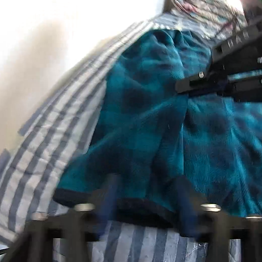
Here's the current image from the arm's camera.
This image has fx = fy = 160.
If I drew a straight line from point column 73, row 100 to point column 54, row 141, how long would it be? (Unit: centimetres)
approx 7.1 cm
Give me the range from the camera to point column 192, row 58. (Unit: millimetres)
Around 322 mm.
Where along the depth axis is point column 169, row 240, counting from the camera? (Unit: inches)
Somewhere near 4.6 in.
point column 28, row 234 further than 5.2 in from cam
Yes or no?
No.
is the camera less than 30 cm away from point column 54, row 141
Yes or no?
Yes.
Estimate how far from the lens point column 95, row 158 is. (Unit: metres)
0.140 m or so.
